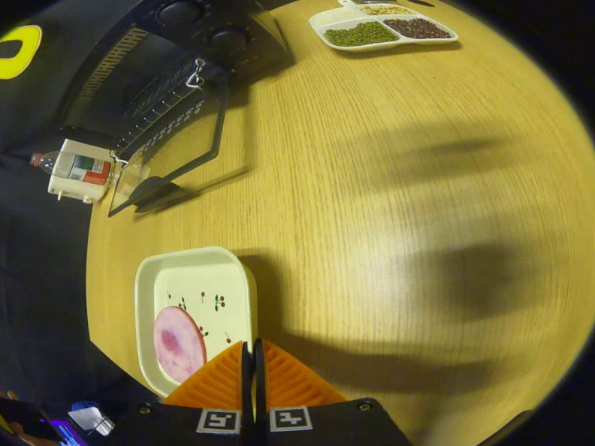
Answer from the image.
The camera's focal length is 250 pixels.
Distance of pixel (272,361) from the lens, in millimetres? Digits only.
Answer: 106
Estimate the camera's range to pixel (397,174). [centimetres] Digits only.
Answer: 15
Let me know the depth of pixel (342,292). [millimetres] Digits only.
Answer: 149
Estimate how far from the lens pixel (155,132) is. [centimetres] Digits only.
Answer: 25
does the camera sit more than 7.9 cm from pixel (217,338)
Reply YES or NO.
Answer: YES
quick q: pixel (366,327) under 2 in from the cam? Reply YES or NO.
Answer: NO
